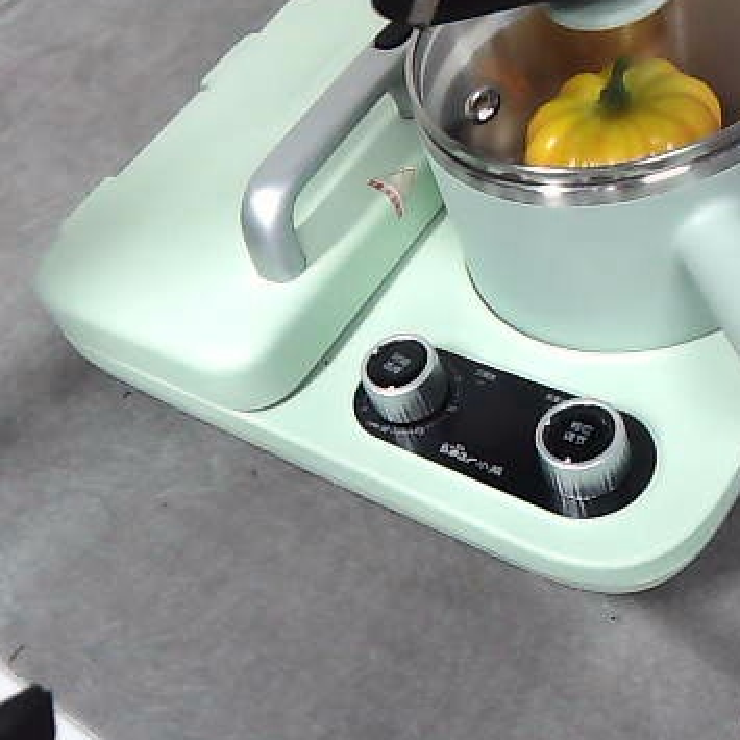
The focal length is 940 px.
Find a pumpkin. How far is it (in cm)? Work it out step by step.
Pixel: (626, 111)
Edges: (528, 131), (711, 90)
Span in pixels = sqrt((711 - 528)**2 + (131 - 90)**2) = 188 px
Real span ~ 7.4 cm
Distance from the camera = focal length * real span / span in pixels = 940 * 7.4 / 188 = 37.0 cm
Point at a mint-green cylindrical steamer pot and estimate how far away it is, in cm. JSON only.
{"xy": [672, 247], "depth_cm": 33.1}
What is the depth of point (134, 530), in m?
0.48
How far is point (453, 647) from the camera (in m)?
0.39
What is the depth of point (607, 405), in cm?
34.7
